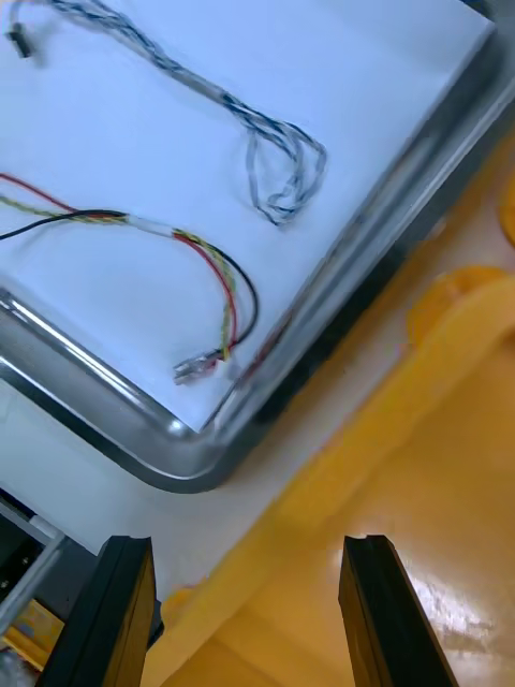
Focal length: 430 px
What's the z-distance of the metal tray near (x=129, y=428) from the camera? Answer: 216 millimetres from the camera.
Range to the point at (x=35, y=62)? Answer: 188 millimetres or so.
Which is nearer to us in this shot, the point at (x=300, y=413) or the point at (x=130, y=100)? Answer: Going with the point at (x=130, y=100).
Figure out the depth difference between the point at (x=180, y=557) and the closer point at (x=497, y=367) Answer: About 82 millimetres further away.
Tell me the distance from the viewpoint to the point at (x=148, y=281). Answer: Close to 210 millimetres.
